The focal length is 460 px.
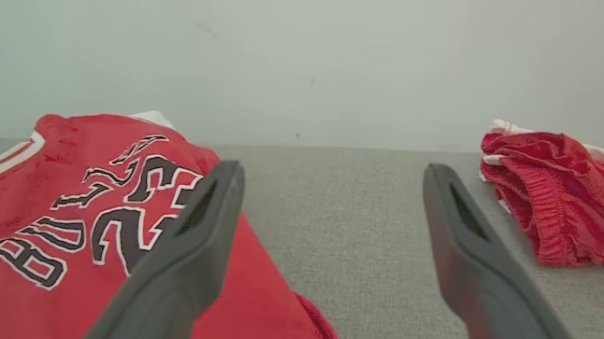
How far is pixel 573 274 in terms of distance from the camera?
0.974 feet

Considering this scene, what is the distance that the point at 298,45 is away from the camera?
685mm

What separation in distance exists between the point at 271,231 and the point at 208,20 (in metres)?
0.450

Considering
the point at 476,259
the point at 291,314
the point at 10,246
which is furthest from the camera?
the point at 10,246

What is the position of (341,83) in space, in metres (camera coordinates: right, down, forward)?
(0.061, -0.132, 0.703)

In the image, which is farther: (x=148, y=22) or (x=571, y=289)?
(x=148, y=22)

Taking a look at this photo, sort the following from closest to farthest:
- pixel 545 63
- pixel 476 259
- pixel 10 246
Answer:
pixel 476 259 < pixel 10 246 < pixel 545 63

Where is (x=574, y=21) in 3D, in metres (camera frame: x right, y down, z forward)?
(0.385, -0.207, 0.603)

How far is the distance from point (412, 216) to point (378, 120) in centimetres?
38.5

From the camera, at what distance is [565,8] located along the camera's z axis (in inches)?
23.53

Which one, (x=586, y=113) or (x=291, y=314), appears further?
(x=586, y=113)

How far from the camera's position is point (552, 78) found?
2.126ft

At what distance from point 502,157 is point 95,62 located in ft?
2.136

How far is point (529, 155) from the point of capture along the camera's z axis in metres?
0.316

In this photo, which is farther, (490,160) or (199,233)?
(490,160)

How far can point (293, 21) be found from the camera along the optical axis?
66.8cm

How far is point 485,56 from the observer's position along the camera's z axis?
2.125ft

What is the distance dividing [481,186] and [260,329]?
24.3 cm

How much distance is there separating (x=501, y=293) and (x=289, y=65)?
653 millimetres

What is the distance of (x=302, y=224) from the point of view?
1.148 ft

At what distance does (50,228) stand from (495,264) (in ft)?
1.095

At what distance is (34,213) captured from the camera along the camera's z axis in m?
0.359

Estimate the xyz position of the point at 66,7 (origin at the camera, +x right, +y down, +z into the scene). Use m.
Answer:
(-0.363, -0.250, 0.714)
